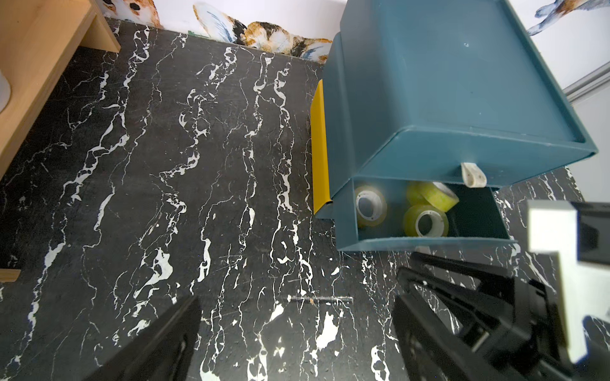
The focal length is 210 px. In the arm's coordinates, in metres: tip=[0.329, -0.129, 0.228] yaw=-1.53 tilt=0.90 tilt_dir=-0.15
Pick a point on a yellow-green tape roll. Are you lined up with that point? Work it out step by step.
Yellow-green tape roll: pixel (439, 229)
Where the gripper would land if it went straight down: (262, 292)
Gap right in the image ≈ 0.225 m
Gap up in the image ≈ 0.072 m
Image right, in the arm's axes = (cos(yaw), sin(yaw)) = (cos(-1.53), sin(-1.53)) = (0.041, -0.999)
Image up, in the arm's axes = (-sin(yaw), cos(yaw)) = (0.999, 0.041)
Move = gap right * image right + gap up * image up = 0.225 * (0.041, -0.999) + 0.072 * (0.999, 0.041) = (0.081, -0.222) m
New position = tip + move = (0.329, -0.129) + (0.081, -0.222) = (0.410, -0.351) m
Length of the move = sqrt(0.081^2 + (-0.222)^2) = 0.236 m
Lined up (within 0.02 m)? 0.236 >= 0.02, so no
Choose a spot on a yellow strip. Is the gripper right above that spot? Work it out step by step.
Yellow strip: pixel (318, 124)
Where the gripper would land if it went straight down: (262, 292)
Gap right in the image ≈ 0.069 m
Gap up in the image ≈ 0.225 m
Image right, in the arm's axes = (cos(yaw), sin(yaw)) = (cos(-1.53), sin(-1.53)) = (0.041, -0.999)
Image up, in the arm's axes = (-sin(yaw), cos(yaw)) = (0.999, 0.041)
Move = gap right * image right + gap up * image up = 0.069 * (0.041, -0.999) + 0.225 * (0.999, 0.041) = (0.228, -0.060) m
New position = tip + move = (0.329, -0.129) + (0.228, -0.060) = (0.557, -0.189) m
Length of the move = sqrt(0.228^2 + (-0.060)^2) = 0.236 m
Lined up (within 0.02 m)? 0.236 >= 0.02, so no
